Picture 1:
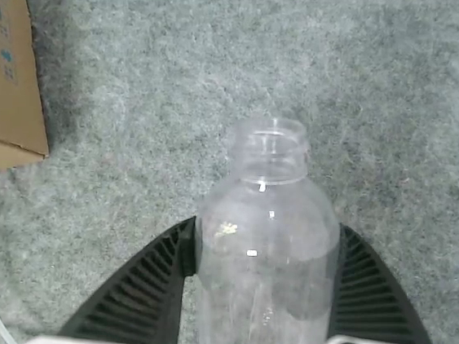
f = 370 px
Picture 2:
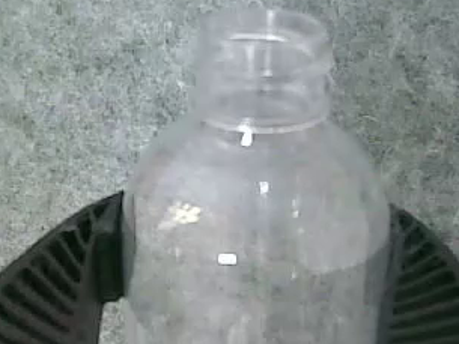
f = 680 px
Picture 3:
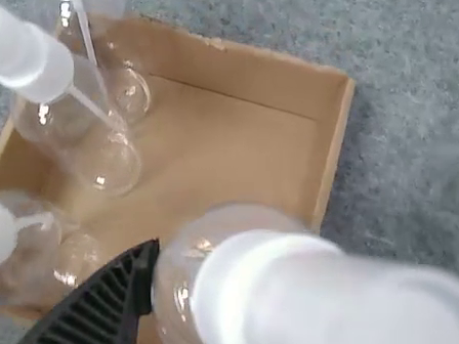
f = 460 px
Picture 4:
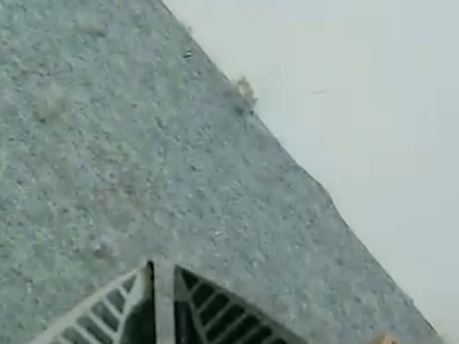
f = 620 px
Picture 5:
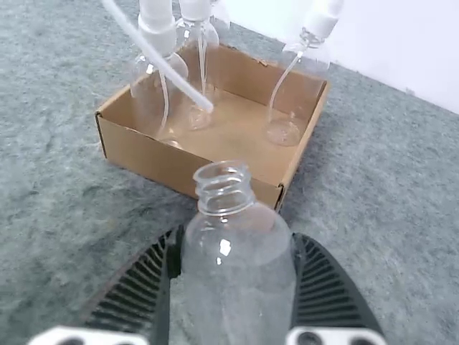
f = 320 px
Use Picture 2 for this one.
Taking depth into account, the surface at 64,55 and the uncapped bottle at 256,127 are 102 millimeters apart.
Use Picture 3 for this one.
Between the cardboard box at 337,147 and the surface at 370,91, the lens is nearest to the cardboard box at 337,147.
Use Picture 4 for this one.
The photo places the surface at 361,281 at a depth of 421 millimeters.
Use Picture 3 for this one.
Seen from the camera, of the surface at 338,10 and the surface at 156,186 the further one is the surface at 338,10.
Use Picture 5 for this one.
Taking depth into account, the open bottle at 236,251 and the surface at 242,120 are 239 millimeters apart.
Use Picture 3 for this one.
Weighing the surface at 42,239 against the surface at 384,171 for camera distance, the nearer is the surface at 42,239.
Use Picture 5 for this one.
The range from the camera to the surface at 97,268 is 217 millimeters.
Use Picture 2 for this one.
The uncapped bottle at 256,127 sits 126 millimeters from the camera.
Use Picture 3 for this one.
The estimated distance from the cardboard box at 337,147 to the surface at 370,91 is 88 millimeters.
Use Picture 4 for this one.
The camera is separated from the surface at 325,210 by 444 millimeters.
